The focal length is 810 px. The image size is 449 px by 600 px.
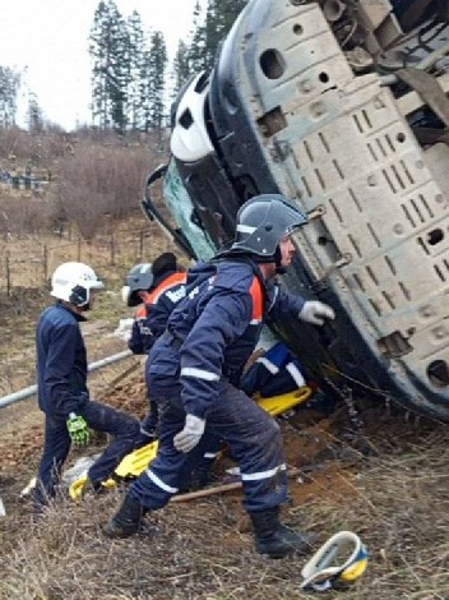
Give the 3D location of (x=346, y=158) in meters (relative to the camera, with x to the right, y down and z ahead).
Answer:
(0.54, -0.63, 3.74)

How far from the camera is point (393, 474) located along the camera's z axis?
3729 mm

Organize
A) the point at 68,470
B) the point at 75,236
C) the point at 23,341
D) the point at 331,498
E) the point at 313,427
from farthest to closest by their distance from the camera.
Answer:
the point at 75,236 → the point at 23,341 → the point at 68,470 → the point at 313,427 → the point at 331,498

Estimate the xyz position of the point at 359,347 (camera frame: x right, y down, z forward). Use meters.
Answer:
(0.62, 0.22, 3.76)

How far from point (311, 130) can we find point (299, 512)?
5.68 feet

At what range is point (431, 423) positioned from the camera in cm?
407

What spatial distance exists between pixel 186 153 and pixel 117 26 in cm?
5243

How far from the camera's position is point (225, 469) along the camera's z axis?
459 centimetres

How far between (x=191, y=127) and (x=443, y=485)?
6.82 feet

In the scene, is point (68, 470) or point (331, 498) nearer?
point (331, 498)

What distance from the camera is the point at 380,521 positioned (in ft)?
11.0

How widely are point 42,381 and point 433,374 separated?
2.27 meters

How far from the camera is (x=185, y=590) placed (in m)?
3.10

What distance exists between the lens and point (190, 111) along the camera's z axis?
13.6 feet

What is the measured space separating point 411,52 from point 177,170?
1.28m

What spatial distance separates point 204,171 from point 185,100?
44 centimetres

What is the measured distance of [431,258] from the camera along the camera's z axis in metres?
3.73

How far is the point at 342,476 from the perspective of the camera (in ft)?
12.8

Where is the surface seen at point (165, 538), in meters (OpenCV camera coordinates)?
(-0.27, 1.07, 3.58)

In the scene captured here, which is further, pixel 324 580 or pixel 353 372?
pixel 353 372

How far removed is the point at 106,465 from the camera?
187 inches

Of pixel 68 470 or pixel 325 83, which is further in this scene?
pixel 68 470

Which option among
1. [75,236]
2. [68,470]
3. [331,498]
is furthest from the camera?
[75,236]
